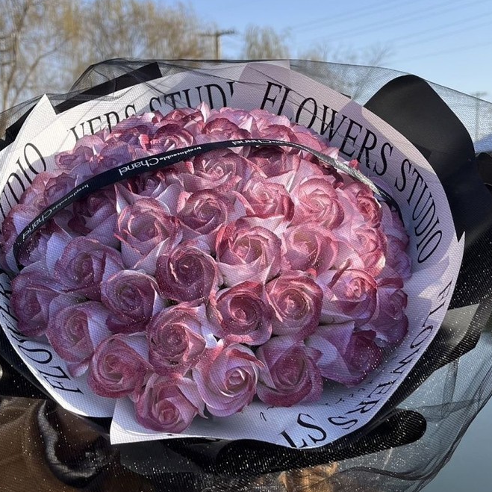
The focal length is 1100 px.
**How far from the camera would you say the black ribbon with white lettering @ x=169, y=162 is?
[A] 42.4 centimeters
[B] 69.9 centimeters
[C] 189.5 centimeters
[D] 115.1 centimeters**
D

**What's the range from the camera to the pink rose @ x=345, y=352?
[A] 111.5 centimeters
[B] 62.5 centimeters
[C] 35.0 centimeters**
A

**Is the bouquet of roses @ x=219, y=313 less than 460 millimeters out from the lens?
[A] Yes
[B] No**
B

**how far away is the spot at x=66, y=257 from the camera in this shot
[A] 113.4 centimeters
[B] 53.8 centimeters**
A

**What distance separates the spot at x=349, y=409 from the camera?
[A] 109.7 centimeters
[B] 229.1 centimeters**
A

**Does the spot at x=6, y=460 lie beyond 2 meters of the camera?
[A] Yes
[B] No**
B

